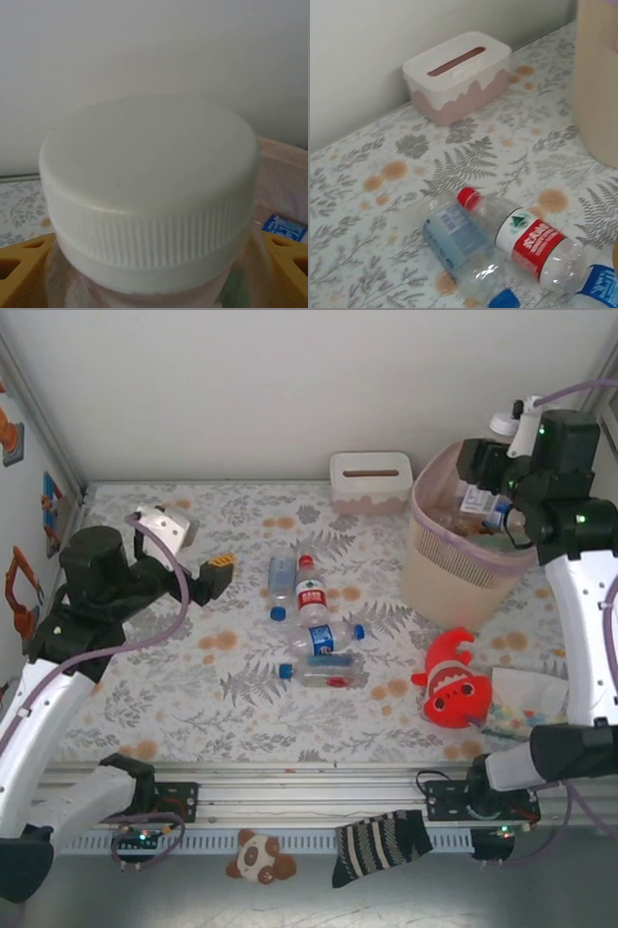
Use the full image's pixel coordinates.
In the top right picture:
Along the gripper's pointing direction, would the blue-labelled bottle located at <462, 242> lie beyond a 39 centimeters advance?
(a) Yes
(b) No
b
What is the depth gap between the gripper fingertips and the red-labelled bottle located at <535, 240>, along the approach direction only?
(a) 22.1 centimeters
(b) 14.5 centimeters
a
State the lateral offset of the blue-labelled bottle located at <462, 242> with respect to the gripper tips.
right 1.5 centimeters
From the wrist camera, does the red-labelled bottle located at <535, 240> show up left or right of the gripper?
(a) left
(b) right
b
